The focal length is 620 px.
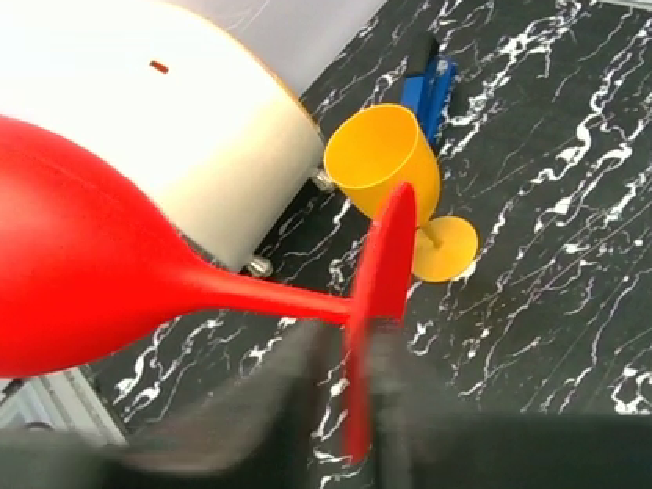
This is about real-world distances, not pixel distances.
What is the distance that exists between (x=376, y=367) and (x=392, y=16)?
0.82m

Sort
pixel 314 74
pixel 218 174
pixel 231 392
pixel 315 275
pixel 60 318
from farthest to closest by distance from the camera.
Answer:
pixel 314 74 → pixel 315 275 → pixel 218 174 → pixel 60 318 → pixel 231 392

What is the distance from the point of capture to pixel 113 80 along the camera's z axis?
22.36 inches

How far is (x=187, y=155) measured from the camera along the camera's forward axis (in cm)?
55.6

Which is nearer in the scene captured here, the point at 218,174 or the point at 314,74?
the point at 218,174

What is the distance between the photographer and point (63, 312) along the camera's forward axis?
0.16m

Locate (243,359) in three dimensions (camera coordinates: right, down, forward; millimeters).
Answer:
(-86, 122, 657)

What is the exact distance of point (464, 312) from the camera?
0.56 m

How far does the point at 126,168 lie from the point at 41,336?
15.93 inches

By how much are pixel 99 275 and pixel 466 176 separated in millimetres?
527

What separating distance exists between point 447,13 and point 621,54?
9.86 inches

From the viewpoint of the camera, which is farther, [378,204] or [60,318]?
[378,204]

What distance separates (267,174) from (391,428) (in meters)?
0.55

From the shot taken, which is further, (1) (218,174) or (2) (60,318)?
(1) (218,174)

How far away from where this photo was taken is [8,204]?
155mm

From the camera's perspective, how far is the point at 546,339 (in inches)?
19.86

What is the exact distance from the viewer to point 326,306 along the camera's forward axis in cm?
15.7

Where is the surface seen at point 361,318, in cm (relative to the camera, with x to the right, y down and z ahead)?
(0.8, 1.6, 13.5)

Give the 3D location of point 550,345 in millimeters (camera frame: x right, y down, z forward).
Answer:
(188, 84, 500)

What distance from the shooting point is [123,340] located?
171 millimetres

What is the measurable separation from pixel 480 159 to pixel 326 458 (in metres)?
0.34

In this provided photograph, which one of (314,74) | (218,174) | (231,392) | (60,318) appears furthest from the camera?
(314,74)

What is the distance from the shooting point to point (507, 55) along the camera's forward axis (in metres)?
0.70
